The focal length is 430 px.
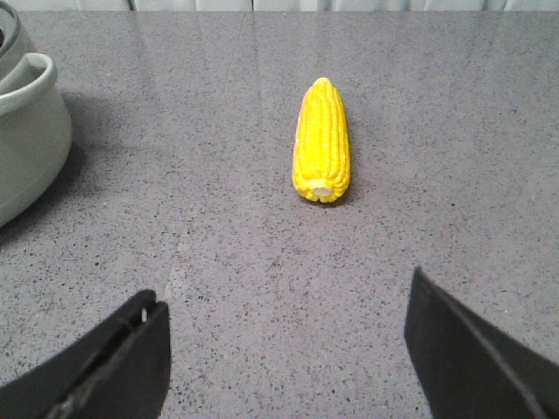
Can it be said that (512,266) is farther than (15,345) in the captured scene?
Yes

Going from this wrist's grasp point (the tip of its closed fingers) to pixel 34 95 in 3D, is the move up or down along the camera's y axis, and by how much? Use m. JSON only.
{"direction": "up", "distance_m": 0.107}

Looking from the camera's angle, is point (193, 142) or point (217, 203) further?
point (193, 142)

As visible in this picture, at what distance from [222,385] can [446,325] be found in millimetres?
224

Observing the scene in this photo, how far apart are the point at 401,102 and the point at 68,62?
440mm

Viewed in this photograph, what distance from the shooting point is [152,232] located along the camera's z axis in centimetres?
37.3

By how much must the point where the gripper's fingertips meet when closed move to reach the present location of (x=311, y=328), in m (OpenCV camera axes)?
(0.022, 0.060, 0.190)

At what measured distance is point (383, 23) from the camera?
0.643 metres

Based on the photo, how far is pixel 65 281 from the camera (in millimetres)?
341

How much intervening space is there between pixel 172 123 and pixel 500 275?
355mm

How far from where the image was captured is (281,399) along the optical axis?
10.79 inches

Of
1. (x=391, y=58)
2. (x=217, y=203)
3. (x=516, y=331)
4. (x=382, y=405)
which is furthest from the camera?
(x=391, y=58)

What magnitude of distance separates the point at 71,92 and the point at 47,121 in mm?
183

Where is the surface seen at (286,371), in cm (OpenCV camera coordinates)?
(0.7, 11.4, 28.6)

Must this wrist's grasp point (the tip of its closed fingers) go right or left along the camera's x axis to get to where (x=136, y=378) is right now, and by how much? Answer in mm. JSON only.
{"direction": "left", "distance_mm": 33}

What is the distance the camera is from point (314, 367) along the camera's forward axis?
287mm

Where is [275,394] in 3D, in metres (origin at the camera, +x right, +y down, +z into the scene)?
(-0.001, 0.125, 0.276)

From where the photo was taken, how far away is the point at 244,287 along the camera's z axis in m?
0.332

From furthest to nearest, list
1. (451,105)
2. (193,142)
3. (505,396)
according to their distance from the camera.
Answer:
(451,105)
(193,142)
(505,396)

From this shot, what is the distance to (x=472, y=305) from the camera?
316 mm

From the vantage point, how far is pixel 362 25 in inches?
25.12

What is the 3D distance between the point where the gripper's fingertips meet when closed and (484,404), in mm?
53

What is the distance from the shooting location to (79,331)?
31.1 centimetres

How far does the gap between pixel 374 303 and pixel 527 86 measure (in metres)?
0.363

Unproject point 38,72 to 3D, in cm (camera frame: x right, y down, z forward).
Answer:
(-19.2, -10.2, 35.1)

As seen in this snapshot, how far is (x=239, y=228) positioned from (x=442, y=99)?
292 millimetres

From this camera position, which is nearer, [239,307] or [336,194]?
[239,307]
